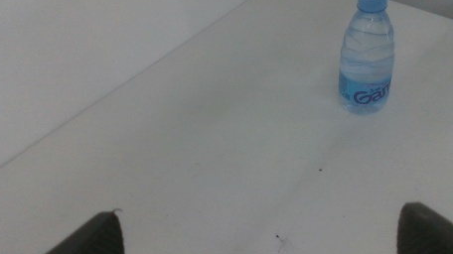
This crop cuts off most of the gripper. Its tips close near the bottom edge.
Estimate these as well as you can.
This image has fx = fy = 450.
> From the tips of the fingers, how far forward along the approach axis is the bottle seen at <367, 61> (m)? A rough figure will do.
0.41
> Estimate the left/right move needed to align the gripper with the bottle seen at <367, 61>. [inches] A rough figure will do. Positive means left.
-5
